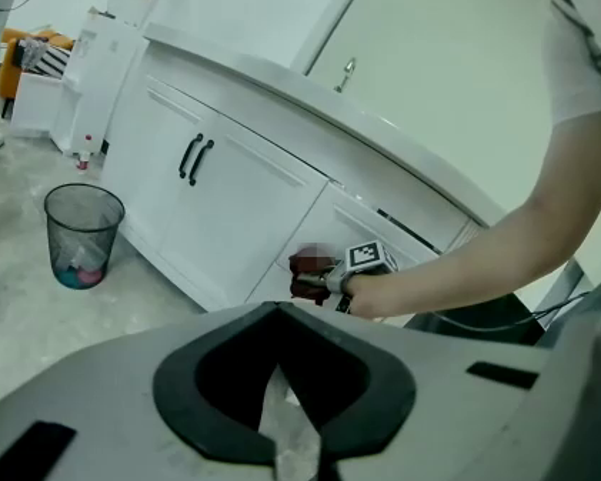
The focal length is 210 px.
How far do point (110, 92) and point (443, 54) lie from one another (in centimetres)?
192.4

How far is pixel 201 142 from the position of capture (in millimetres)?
434

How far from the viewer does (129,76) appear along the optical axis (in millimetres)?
847

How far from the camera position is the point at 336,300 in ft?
1.217

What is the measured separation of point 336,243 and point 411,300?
0.197m

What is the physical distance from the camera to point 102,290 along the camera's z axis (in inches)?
21.23

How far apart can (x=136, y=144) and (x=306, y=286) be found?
0.600 m

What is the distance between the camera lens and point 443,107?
826mm

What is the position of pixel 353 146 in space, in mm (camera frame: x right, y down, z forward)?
(106, -179, 388)

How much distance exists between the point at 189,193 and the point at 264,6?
3.303 ft

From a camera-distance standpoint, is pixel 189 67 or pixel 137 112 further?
pixel 137 112

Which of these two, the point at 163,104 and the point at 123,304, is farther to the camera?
the point at 123,304

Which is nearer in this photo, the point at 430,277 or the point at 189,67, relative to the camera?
the point at 430,277

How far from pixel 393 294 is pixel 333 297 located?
103mm

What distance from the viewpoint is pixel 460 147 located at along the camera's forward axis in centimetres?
87.1

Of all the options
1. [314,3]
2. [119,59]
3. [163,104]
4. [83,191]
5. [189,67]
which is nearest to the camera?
[189,67]

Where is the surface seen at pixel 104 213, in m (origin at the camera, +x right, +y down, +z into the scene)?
(-0.655, -0.066, 0.552)

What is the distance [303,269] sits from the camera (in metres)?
0.460

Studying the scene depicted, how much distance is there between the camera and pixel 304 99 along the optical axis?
338mm

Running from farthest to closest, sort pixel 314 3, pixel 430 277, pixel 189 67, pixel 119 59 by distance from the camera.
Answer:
pixel 119 59 > pixel 314 3 > pixel 189 67 > pixel 430 277

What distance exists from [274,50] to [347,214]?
0.850 metres

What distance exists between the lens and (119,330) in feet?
1.646

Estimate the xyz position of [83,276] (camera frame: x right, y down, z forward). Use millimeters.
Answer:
(-662, 145, 485)
